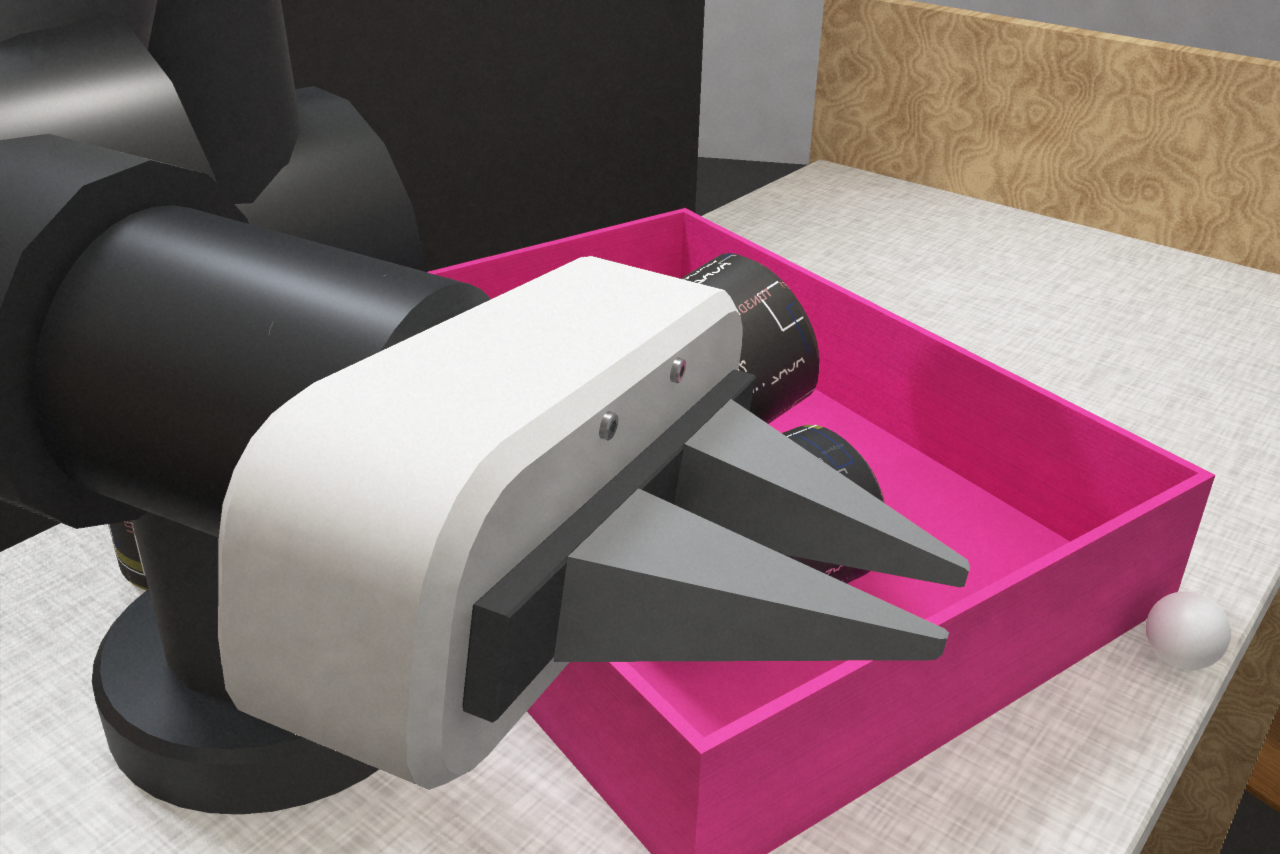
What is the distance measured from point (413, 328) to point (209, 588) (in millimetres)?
264

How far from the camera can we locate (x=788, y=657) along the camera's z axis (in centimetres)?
19.6

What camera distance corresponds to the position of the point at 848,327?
28.28 inches

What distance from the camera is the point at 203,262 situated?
0.231 meters

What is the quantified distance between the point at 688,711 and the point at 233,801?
0.611 feet

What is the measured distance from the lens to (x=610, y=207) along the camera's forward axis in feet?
3.854

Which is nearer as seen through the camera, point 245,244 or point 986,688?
point 245,244

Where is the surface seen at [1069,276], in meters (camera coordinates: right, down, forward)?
(0.331, -0.116, 0.926)

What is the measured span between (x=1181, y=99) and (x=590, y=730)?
73.6 centimetres

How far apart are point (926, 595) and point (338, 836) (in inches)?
11.59

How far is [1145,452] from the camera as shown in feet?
1.879

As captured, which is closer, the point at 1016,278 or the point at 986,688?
the point at 986,688

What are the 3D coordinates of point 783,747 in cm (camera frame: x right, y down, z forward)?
(5.1, 11.4, 42.9)

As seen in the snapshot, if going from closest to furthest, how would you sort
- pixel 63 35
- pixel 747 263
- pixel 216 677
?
pixel 63 35, pixel 216 677, pixel 747 263

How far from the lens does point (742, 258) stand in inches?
23.07

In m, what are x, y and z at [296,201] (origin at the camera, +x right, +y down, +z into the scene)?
(-0.111, -0.073, 0.390)

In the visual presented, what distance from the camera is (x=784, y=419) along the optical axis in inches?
28.64

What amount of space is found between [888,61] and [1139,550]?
0.652 meters

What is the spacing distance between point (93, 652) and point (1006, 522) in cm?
45.6

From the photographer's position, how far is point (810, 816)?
1.523 ft

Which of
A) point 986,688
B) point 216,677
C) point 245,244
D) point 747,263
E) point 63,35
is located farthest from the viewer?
point 747,263

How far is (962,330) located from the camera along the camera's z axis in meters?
0.842
